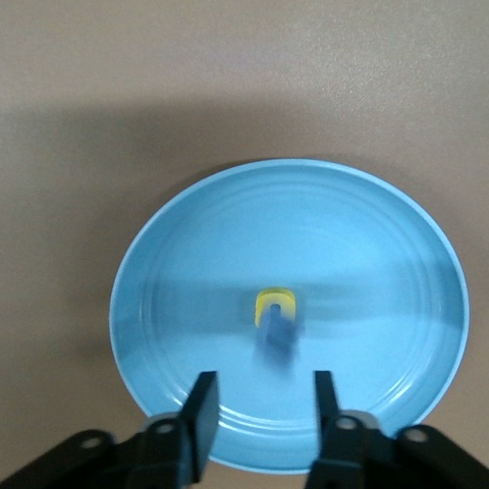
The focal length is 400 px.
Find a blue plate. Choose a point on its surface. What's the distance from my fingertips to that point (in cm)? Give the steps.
Where the fingertips would meet: at (265, 389), depth: about 16.4 cm
Blue plate: at (320, 229), depth: about 21.9 cm
Forward = object depth - fingertip depth = 21.9 - 16.4 = 5.5 cm
Right of the fingertips: about 2.7 cm
Down from the fingertips: about -6.9 cm
Straight-line distance = sqrt(forward^2 + right^2 + down^2) = sqrt(5.5^2 + 2.7^2 + (-6.9)^2) = 9.2 cm
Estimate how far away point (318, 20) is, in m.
0.189
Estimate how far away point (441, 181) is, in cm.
21.7
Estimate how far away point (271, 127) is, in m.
0.204
